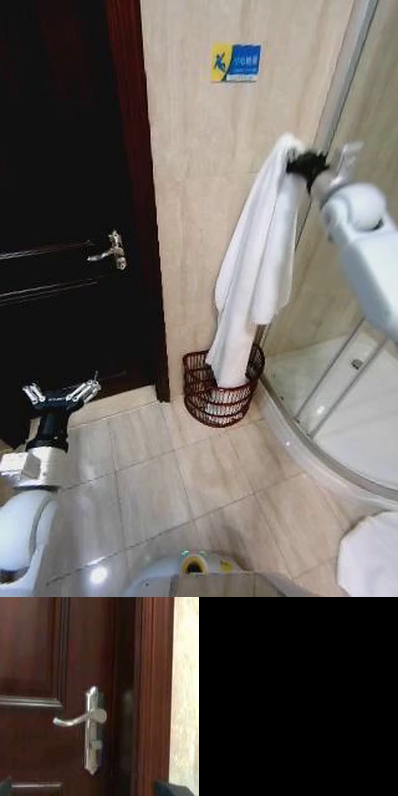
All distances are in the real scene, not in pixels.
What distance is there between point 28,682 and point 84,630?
0.156m

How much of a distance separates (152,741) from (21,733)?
10.72 inches

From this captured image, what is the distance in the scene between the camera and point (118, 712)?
2.214ft

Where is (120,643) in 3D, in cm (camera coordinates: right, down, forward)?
(4.5, -8.9, 68.4)

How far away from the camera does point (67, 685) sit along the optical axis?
0.664m

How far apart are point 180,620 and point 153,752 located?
0.217 meters

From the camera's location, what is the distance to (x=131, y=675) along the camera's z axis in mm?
640

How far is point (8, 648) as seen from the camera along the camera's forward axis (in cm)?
62.4

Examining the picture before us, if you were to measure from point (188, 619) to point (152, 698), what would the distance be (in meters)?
0.159

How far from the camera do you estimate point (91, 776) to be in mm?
681

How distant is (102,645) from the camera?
0.697m

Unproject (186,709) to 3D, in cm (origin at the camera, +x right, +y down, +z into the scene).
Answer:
(18.0, 2.1, 64.7)

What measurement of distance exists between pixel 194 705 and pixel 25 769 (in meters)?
0.373

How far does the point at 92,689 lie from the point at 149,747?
165mm

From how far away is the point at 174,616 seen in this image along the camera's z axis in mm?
640

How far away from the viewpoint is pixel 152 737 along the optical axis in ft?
1.973

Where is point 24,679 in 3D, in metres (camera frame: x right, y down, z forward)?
(-0.164, -0.027, 0.634)

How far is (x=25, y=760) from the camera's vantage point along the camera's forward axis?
633mm
